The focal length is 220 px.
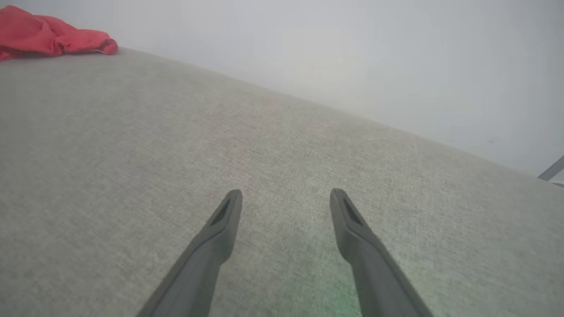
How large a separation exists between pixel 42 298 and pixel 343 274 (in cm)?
15.0

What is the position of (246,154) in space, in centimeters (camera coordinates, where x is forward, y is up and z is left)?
(18.7, 0.3, 2.9)

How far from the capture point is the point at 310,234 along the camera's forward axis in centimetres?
13.8

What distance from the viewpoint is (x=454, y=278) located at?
0.416 ft

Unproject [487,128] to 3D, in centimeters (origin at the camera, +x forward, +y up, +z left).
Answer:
(34.9, 4.9, -34.1)

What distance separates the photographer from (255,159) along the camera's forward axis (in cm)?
18.4

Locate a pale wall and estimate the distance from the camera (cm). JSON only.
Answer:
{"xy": [352, 52], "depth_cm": 36.8}

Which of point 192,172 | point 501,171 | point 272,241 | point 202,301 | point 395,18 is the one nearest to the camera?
point 202,301

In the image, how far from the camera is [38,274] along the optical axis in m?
0.103

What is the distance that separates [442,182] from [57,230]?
28.3 cm

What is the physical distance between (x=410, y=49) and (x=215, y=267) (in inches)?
15.59

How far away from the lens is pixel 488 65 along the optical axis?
30.1 centimetres

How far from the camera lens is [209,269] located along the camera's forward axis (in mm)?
70

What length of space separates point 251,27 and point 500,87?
41.9cm

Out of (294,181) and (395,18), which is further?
(395,18)

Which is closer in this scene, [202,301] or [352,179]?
[202,301]

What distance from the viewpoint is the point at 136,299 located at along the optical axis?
100 mm

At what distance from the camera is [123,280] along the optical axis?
0.105 meters
